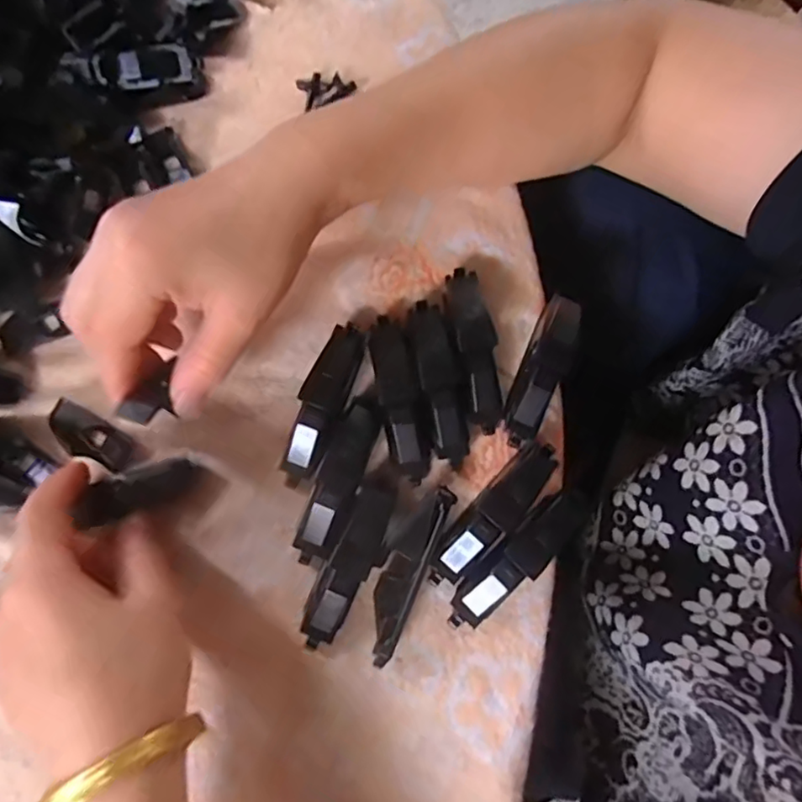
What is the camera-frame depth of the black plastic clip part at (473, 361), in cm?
28.1
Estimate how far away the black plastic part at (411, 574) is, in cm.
26.4
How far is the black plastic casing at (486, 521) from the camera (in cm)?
26.7
